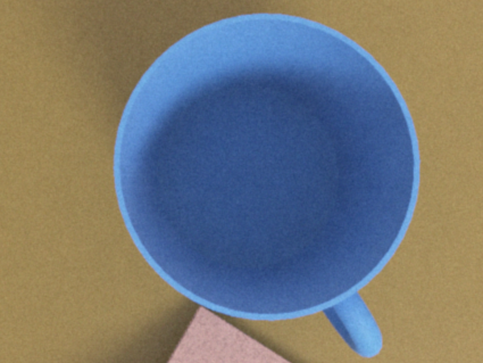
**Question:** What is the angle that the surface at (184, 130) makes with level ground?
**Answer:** 0 degrees

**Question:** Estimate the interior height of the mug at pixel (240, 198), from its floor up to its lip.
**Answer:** 0.099 meters

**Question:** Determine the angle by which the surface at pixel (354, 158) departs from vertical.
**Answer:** 5 degrees

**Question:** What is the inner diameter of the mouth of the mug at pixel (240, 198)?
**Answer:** 0.094 meters

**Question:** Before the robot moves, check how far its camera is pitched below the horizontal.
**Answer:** 86 degrees

